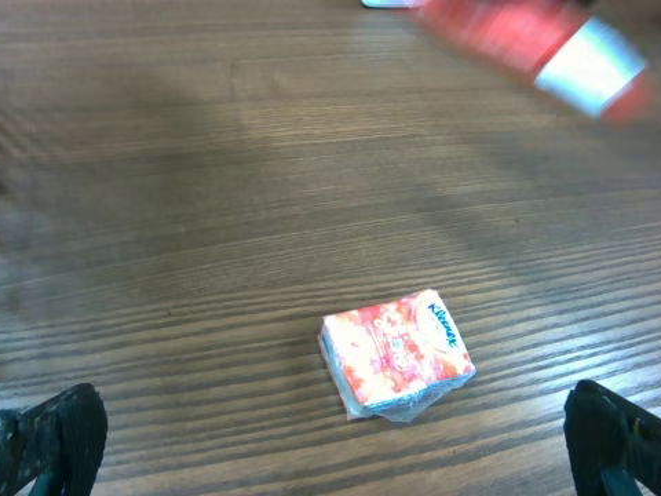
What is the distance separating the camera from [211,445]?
22.4 cm

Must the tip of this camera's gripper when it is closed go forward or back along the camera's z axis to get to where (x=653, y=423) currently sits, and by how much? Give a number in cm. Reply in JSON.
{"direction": "back", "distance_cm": 2.1}

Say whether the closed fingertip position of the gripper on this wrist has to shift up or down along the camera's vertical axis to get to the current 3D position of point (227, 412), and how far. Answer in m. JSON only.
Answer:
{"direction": "down", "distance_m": 0.052}

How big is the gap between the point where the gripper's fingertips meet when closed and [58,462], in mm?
52

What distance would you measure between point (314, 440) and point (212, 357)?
7.1 centimetres

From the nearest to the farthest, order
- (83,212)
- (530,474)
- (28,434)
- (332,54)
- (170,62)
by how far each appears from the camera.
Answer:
(28,434), (530,474), (83,212), (170,62), (332,54)

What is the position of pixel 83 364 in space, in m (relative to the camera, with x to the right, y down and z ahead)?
(-0.130, 0.061, 0.235)

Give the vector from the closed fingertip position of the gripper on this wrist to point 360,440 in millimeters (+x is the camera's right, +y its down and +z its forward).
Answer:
(15, 68, 142)

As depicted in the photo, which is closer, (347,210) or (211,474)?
(211,474)

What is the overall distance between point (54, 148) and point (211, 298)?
159 millimetres

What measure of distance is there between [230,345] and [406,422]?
10.7 centimetres

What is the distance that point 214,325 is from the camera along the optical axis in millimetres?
257

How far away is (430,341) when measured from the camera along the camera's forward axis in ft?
0.790

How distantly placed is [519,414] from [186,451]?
186mm

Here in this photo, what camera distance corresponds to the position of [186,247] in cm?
28.3

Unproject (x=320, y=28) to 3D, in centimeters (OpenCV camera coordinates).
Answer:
(-1.0, -21.6, 43.8)

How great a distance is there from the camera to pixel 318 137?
13.98 inches

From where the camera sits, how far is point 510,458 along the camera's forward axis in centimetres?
24.4

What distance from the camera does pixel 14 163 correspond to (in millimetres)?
295

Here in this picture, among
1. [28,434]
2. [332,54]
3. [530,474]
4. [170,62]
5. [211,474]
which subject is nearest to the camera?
[28,434]

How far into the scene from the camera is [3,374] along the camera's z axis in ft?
0.742

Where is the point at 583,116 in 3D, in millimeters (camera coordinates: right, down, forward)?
(248, -129, 431)

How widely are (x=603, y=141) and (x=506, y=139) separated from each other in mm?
106

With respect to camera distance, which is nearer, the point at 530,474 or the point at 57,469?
the point at 57,469

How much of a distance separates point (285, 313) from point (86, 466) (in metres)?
0.182

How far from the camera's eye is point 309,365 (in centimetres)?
25.4

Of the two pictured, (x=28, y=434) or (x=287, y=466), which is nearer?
(x=28, y=434)
